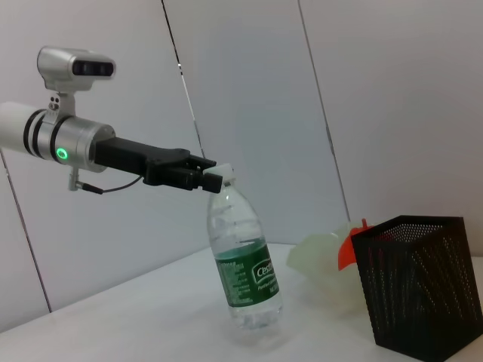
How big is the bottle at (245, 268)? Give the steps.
Physical span ≈ 17.5 cm
Edge pixels: (216, 166), (262, 326)
Span in the image = √((262 − 216)² + (326 − 166)²) = 166 px
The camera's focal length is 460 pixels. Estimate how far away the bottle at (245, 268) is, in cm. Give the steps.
Distance from the camera = focal length × physical span / span in the image = 460 × 17.5 / 166 = 48.5 cm
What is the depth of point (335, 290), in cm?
58.5
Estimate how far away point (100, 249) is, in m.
0.932
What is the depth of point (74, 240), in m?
0.906
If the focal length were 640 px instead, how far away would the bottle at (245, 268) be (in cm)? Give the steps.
Distance from the camera = focal length × physical span / span in the image = 640 × 17.5 / 166 = 67.5 cm
